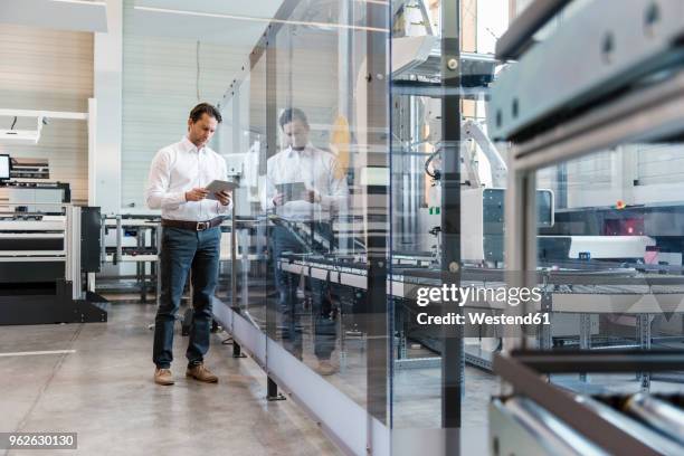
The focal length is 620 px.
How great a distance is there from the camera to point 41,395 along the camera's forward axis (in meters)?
3.10

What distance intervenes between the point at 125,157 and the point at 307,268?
6.34 m

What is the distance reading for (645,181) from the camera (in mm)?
3994

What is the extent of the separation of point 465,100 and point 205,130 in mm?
1892

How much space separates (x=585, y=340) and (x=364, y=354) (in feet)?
5.33

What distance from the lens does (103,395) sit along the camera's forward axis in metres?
3.10

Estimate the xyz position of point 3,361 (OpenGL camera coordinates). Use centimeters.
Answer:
(-212, -84, -388)

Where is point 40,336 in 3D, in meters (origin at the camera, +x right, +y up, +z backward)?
(-2.34, -0.85, -4.82)

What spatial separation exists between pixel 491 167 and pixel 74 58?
724cm

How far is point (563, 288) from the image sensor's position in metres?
2.70

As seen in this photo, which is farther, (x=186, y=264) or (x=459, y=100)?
(x=186, y=264)

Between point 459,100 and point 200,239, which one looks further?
point 200,239

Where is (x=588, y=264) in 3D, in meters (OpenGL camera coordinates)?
(1.23, -0.18, -3.10)

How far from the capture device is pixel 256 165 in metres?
3.51

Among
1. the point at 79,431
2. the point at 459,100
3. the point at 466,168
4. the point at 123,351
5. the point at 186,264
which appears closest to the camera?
the point at 459,100

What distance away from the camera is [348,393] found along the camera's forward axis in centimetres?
193

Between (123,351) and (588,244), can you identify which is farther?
(123,351)

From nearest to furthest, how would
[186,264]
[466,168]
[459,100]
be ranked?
1. [459,100]
2. [466,168]
3. [186,264]

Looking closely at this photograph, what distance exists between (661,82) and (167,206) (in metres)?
3.05

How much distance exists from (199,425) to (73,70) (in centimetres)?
709

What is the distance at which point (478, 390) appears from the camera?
8.99ft

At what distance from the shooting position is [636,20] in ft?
1.32

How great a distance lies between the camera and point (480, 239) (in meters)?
2.08
